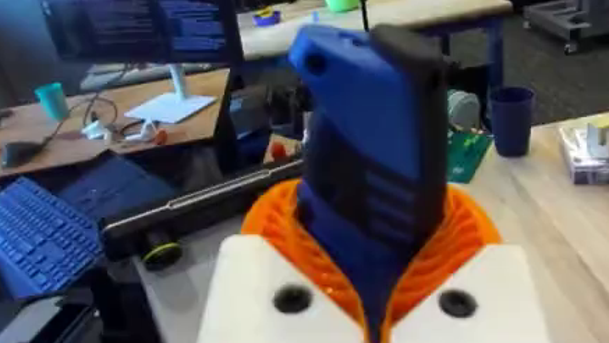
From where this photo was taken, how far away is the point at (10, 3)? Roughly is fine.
about 2.6 m
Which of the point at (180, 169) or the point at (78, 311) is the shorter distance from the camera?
the point at (78, 311)
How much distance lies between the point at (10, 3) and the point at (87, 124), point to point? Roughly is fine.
about 1.5 m
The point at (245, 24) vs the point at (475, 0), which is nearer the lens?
the point at (475, 0)
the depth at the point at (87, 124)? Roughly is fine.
about 1.6 m
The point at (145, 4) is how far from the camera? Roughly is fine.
about 1.4 m
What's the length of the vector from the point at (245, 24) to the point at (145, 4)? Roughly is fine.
about 1.0 m
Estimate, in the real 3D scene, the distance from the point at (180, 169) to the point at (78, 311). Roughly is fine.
about 1.2 m
